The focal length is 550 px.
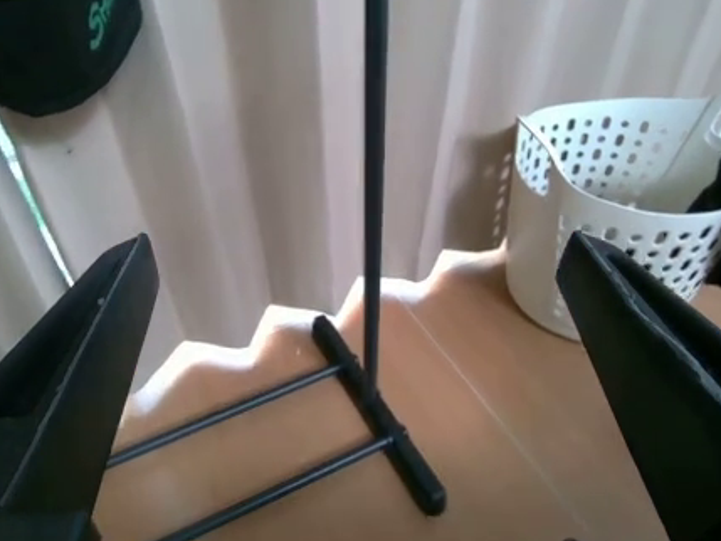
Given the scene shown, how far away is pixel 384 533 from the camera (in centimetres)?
78.8

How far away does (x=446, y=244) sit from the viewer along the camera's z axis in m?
1.20

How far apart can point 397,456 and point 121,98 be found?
643 mm

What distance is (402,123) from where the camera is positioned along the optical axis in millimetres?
910

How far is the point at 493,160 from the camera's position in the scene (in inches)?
41.97

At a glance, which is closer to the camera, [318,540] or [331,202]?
[318,540]

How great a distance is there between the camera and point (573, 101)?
3.583 feet

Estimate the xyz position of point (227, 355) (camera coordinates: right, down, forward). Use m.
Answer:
(-0.253, 0.160, 1.022)

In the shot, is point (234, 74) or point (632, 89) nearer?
point (234, 74)

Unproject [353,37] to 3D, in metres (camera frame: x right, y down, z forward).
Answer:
(-0.012, -0.343, 0.811)

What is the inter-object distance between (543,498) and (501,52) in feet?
2.31

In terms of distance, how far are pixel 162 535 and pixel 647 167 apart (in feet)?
3.63

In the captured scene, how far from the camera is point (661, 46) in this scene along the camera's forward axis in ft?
3.50

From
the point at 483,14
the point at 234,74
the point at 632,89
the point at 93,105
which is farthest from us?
the point at 632,89

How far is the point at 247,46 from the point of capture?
72.2 cm

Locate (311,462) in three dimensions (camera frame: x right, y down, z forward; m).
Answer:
(-0.080, 0.305, 0.868)

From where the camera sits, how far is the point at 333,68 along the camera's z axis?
2.517 ft

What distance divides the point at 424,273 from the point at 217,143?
21.02 inches

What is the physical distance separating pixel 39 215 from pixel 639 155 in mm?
1082

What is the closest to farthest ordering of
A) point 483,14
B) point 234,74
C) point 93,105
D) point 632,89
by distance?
point 93,105, point 234,74, point 483,14, point 632,89

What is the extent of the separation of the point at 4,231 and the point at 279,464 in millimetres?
521

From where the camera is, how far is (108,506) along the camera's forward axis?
0.81 m

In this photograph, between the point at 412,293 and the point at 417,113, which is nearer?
the point at 417,113
